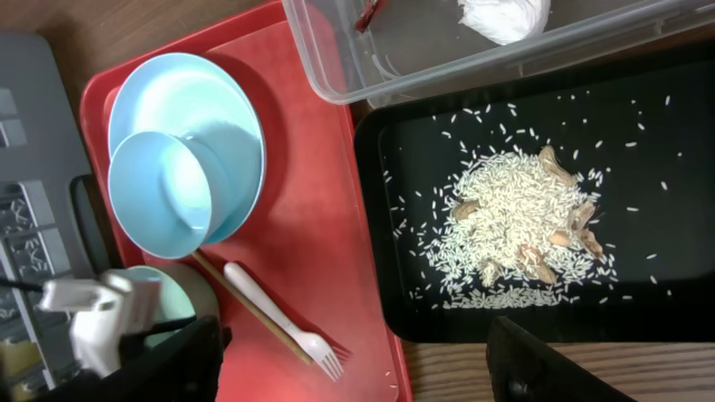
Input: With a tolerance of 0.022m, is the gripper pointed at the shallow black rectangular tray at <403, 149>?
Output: nope
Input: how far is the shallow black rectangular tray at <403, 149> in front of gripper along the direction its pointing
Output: ~0.220m
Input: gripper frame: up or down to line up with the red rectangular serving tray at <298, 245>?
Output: down
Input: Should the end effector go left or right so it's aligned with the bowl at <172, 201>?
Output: left
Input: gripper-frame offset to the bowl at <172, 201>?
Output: left by 0.194m, down by 0.088m and forward by 0.273m
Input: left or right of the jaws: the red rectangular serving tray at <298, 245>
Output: left
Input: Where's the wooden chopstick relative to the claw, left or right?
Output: left
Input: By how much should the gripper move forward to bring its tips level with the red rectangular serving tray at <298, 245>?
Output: ~0.226m
